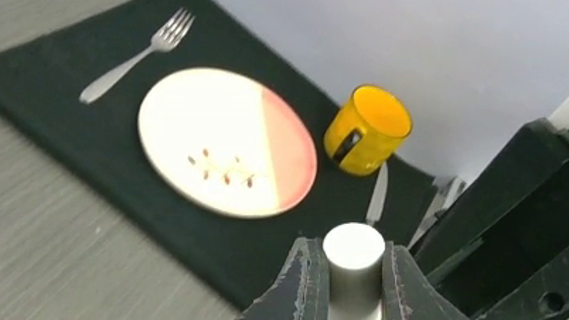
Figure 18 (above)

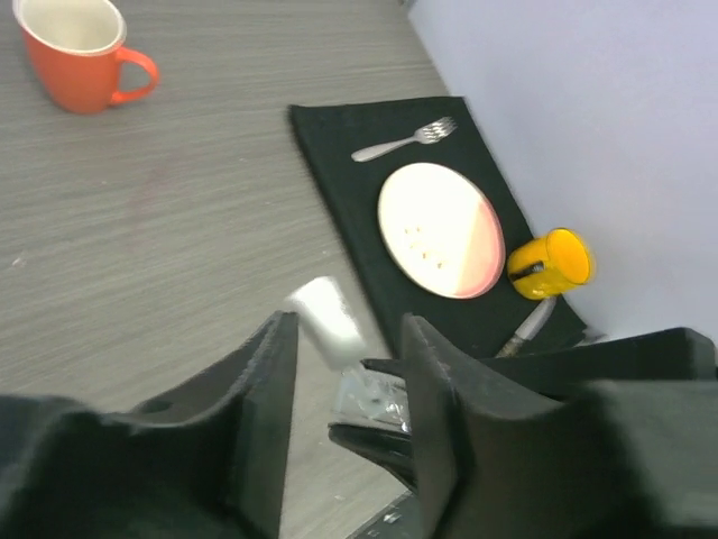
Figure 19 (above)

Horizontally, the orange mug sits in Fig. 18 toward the right.
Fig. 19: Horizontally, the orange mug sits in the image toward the left.
